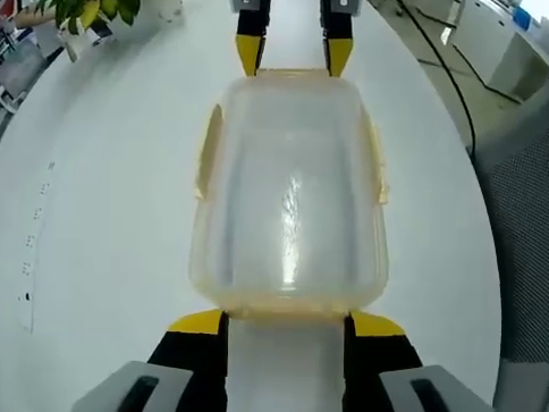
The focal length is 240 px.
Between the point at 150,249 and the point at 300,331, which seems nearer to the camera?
the point at 300,331

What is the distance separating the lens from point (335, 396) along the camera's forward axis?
5.67 inches

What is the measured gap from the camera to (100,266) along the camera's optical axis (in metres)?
0.199

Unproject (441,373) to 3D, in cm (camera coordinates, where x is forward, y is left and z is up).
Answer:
(4.6, -5.0, -5.2)

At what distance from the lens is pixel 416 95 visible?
10.46 inches

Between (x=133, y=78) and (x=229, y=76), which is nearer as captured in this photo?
(x=229, y=76)

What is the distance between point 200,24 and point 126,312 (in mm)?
530

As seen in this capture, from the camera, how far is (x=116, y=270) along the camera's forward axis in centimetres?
19.7

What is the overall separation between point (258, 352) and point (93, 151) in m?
0.324

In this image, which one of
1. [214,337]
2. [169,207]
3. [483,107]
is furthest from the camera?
[483,107]

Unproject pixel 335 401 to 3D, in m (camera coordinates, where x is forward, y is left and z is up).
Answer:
(0.142, -0.046, -0.159)

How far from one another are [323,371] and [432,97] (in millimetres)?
362

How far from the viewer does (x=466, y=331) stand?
14.9 cm

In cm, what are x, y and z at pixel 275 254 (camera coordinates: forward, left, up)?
(16.7, 0.0, -3.4)

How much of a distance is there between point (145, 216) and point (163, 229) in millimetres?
29

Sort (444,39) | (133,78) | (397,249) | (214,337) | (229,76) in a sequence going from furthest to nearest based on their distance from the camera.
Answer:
(444,39) > (133,78) > (229,76) > (397,249) > (214,337)

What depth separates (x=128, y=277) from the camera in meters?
0.194

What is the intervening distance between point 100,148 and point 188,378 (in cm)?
32.8

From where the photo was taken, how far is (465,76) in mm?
1523

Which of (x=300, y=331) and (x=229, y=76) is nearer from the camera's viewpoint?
(x=300, y=331)

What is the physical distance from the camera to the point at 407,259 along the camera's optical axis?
0.185 m

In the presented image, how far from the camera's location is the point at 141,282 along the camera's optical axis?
192 mm

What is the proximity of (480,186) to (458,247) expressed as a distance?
0.112m
